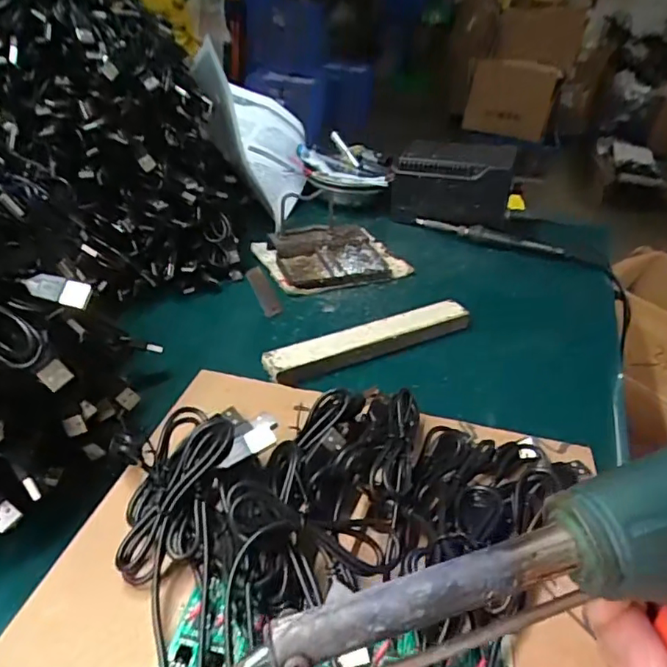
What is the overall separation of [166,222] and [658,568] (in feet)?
1.514

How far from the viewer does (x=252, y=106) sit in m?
0.789

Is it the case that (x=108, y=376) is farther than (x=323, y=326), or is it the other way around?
(x=323, y=326)

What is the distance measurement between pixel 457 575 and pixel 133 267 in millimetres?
434

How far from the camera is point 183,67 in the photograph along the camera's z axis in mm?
546

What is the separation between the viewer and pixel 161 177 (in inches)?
19.69

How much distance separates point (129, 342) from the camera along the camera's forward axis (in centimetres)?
39.9

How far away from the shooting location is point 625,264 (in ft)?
4.149

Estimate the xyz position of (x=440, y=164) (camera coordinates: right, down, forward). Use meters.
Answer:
(0.132, -0.210, 0.670)

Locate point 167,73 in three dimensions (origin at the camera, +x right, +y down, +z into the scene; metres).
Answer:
(-0.155, -0.243, 0.506)

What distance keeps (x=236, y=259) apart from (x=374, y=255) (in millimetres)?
156

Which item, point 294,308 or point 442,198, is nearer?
point 294,308

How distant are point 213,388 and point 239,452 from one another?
10.4 cm

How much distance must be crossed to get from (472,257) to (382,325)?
223 mm

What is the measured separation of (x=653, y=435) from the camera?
1115 mm

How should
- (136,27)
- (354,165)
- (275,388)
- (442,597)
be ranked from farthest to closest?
(354,165)
(136,27)
(275,388)
(442,597)

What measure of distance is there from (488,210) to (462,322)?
0.236 metres

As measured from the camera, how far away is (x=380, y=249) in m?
0.634

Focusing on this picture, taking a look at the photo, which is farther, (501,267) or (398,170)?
(398,170)

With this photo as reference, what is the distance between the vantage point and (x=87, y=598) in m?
0.235

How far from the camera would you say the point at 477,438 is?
0.341m

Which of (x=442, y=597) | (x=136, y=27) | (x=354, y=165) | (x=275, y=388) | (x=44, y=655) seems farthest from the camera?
(x=354, y=165)

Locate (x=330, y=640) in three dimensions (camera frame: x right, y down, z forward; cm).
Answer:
(-0.1, 7.6, 13.3)
